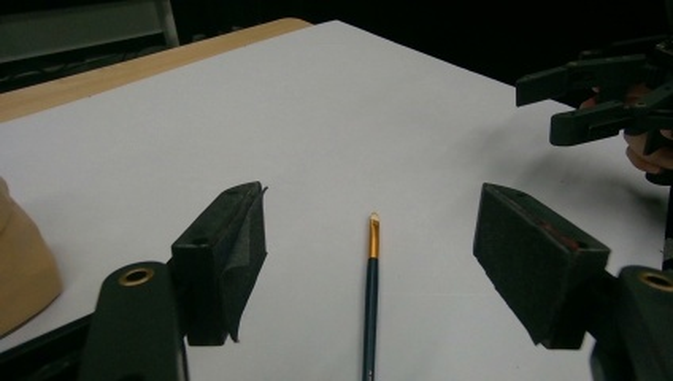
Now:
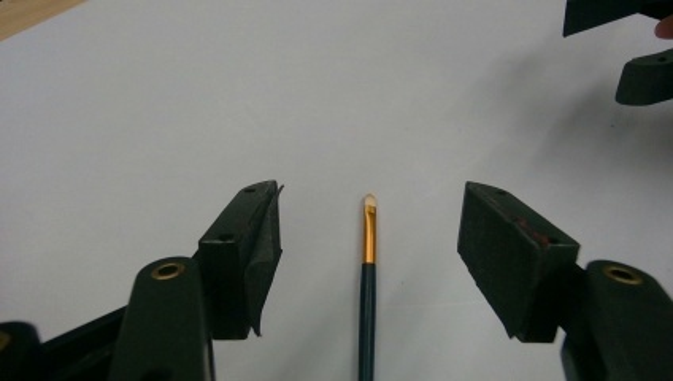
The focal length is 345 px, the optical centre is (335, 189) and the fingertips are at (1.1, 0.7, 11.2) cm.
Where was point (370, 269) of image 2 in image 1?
[374, 265]
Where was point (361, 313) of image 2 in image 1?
[366, 309]
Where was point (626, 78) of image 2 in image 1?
[552, 128]
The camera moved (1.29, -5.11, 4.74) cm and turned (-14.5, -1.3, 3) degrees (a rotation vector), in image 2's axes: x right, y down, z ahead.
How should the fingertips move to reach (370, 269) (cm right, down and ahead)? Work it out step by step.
In image 1: (374, 265)
Lens distortion: small
With the camera's turn undone = (374, 265) rotated by (14.5, 1.3, -3) degrees = (383, 174)
Shift in y = 174 - 269 = -95 px
Pixels from centre = 174 - 189 = -15 px
Depth = (focal length * move down - pixels from centre * move ahead) / shift = (345 * (-5.11) - (-15) * 4.74) / (-95) = (-1762.95 - (-71.1)) / (-95) = -1691.85 / (-95) = 17.8 cm
Right of the camera = (x - centre x) * depth / focal length = (370 - 335) * 17.8 / 345 = 1.8 cm
Down from the camera = (y - centre y) * depth / focal length = (269 - 189) * 17.8 / 345 = 4.1 cm
Offset = (right, down, depth) - fingertips = (1.8, 4.1, 17.8) - (1.1, 0.7, 11.2) = (0.7, 3.4, 6.6) cm
Between the fingers? no
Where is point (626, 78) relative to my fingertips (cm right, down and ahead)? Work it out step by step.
In image 1: (552, 128)
Lens distortion: small
With the camera's turn undone = (552, 128) rotated by (14.5, 1.3, -3) degrees = (577, 17)
Shift in y = 17 - 78 = -61 px
Pixels from centre = 17 - 189 = -172 px
Depth = (focal length * move down - pixels from centre * move ahead) / shift = (345 * (-5.11) - (-172) * 4.74) / (-61) = (-1762.95 - (-815.28)) / (-61) = -947.67 / (-61) = 15.5 cm
Right of the camera ≈ 13.2 cm
Down from the camera ≈ -5.1 cm
Offset = (right, down, depth) - fingertips = (13.2, -5.1, 15.5) - (1.1, 0.7, 11.2) = (12.1, -5.8, 4.3) cm
Between the fingers? no
